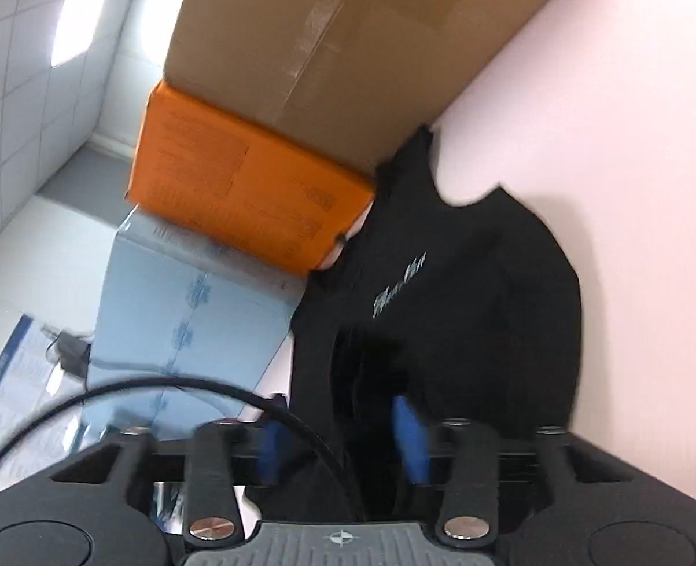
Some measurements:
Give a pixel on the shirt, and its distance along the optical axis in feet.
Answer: (468, 284), 0.8 feet
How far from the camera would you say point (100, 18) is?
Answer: 8.2 feet
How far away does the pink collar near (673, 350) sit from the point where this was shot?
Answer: I'd need a view that shows the pink collar, and this one doesn't.
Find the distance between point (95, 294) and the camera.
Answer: 9.0 feet
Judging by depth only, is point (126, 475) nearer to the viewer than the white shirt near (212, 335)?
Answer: I can't find the white shirt in this picture.
